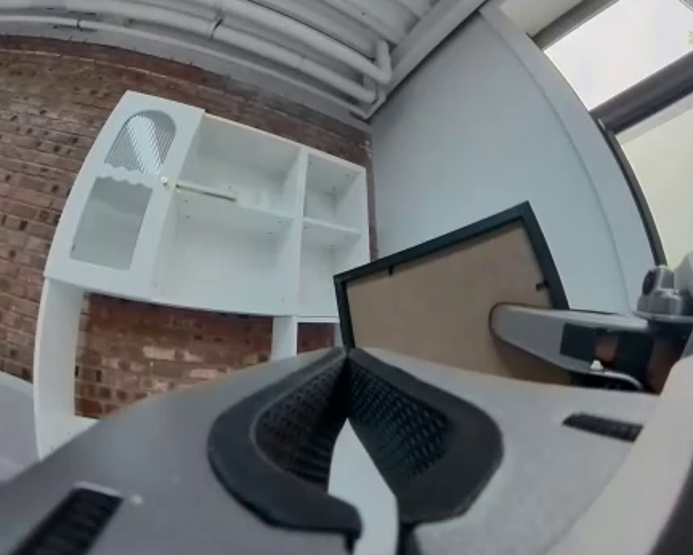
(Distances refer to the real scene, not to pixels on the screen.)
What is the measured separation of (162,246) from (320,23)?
4.898 feet

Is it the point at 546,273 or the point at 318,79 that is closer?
the point at 546,273

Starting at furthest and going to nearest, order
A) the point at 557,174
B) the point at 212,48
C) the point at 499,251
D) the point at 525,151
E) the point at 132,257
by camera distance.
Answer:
the point at 212,48, the point at 525,151, the point at 557,174, the point at 132,257, the point at 499,251

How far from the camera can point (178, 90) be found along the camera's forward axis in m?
0.85

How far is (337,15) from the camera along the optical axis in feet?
3.02

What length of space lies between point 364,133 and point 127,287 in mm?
1626

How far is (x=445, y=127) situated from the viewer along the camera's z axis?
1.00m

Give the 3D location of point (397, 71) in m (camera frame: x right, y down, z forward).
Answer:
(0.320, -1.265, 1.150)

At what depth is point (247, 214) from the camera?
0.74 metres

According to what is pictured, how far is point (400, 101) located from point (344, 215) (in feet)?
3.12

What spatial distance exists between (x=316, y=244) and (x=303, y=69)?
0.94m

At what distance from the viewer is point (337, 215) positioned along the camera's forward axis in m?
1.12

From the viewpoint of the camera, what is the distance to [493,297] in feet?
0.54

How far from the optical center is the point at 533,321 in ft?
0.42

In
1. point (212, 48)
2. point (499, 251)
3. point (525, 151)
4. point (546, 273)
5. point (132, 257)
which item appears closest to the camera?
point (546, 273)

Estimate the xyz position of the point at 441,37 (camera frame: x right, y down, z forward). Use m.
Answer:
(0.554, -1.334, 0.908)

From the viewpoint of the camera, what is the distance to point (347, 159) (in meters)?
1.38

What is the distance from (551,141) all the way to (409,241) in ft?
2.47

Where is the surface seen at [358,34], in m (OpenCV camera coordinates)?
(0.076, -1.506, 1.053)

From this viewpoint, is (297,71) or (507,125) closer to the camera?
(507,125)

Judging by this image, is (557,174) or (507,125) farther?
(507,125)

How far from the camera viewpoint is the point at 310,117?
1276 mm

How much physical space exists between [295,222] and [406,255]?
2.104ft
